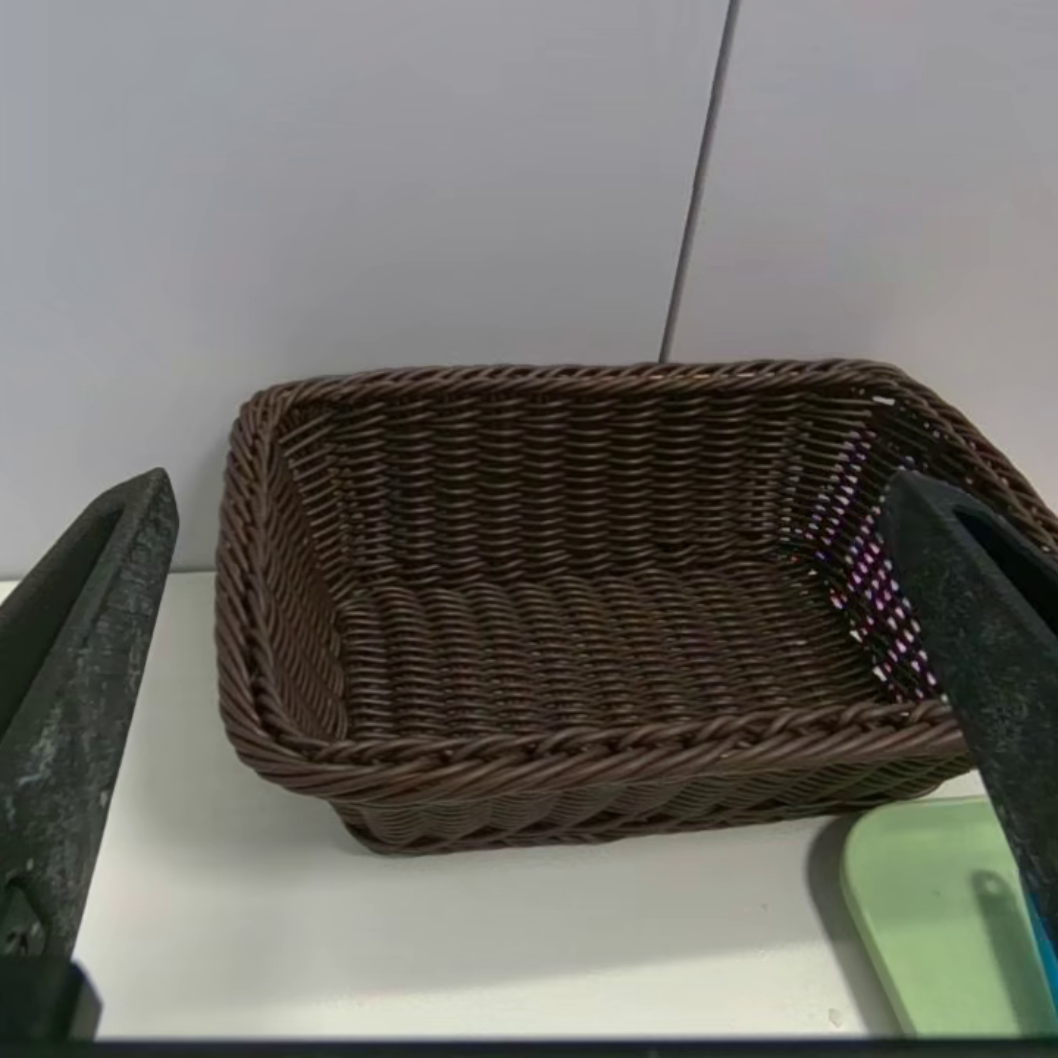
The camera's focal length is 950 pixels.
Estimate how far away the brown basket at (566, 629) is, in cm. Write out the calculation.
Physical size ≈ 19.0 cm
Edges: (670, 365), (681, 829)
Apparent size = √((681 − 670)² + (829 − 365)²) = 464 px
Depth = focal length × physical size / apparent size = 950 × 19.0 / 464 = 38.9 cm
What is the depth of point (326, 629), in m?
0.41
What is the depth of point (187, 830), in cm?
35.4
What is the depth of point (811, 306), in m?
0.41
